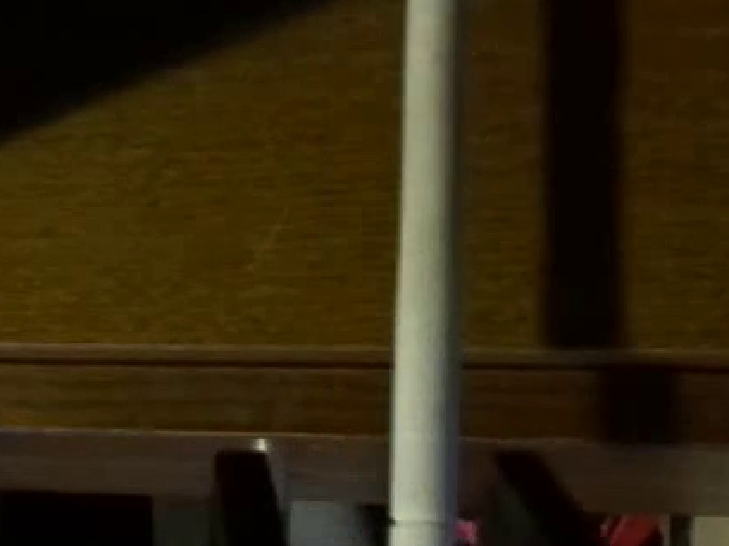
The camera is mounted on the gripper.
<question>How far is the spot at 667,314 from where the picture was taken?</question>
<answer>~26.0cm.</answer>
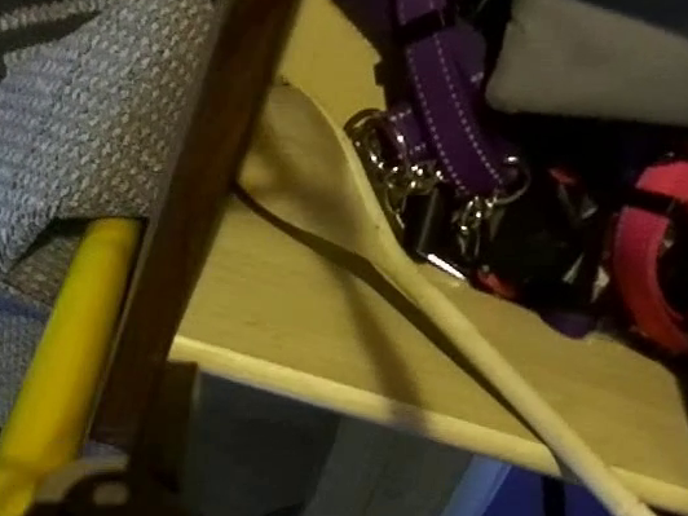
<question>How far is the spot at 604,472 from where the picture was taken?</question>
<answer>~34.6cm.</answer>
